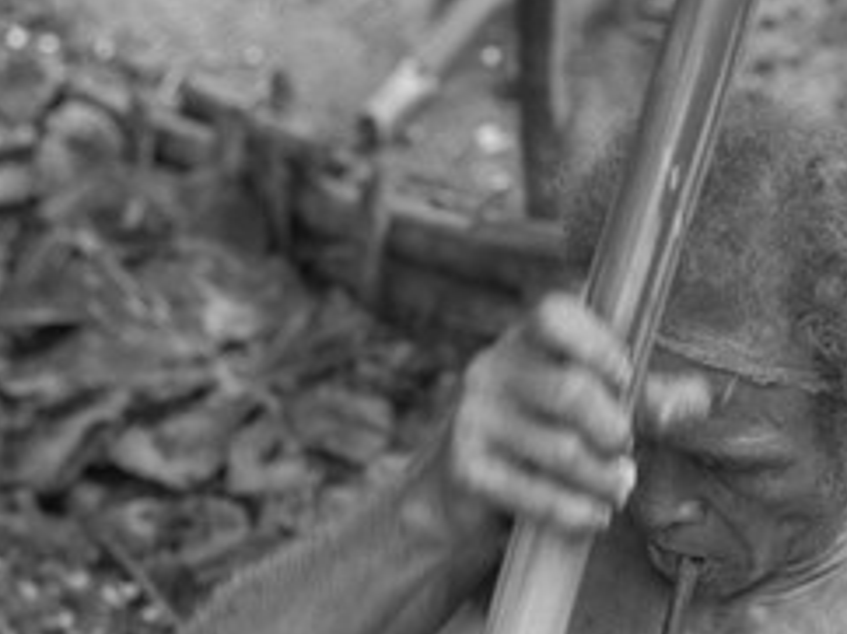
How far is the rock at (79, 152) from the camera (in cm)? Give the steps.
Opposite edges: (75, 98), (75, 183)
Actual size ≈ 21.3 cm
Apparent size = 183 - 98 = 85 px
Focal length ≈ 2570 px
Depth = focal length * actual size / apparent size = 2570 * 21.3 / 85 = 644.0 cm
